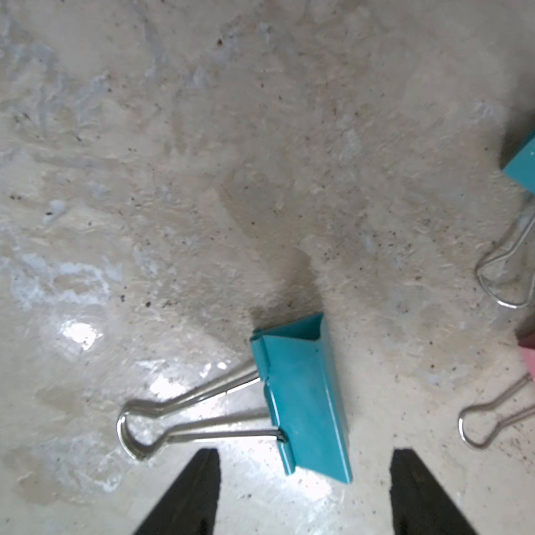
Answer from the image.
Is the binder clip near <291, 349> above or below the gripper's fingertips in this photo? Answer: above
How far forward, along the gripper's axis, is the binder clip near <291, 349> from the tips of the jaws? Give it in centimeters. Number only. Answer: 2.5
